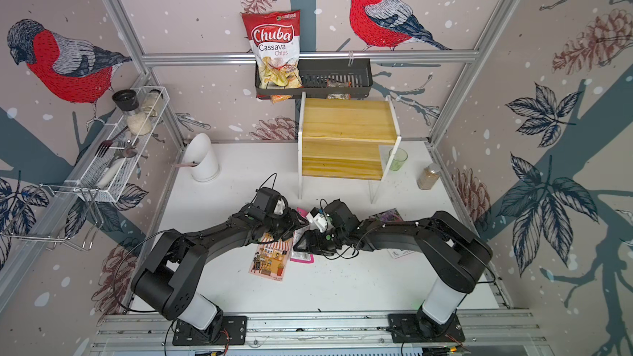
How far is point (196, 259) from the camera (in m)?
0.452
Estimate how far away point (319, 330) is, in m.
0.757
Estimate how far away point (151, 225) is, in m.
1.019
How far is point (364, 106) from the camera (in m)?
0.869
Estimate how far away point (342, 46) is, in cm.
96.6
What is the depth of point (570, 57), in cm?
64.6
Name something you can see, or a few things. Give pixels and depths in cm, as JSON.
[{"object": "black lid shaker jar", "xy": [137, 120], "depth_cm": 79.3}, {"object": "chrome wire hook rack", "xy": [54, 215], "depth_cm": 58.2}, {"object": "metal spoon", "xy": [130, 151], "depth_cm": 71.9}, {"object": "red Chuba chips bag", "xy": [274, 36], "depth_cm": 83.0}, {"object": "white utensil holder cup", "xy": [198, 149], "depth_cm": 106.0}, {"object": "aluminium base rail", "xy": [286, 340], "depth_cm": 73.6}]
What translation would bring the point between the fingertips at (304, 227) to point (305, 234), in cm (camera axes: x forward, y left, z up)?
-7.0, -0.2, -0.5
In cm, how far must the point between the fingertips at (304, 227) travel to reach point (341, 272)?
18.7
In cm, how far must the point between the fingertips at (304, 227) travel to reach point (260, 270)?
20.0
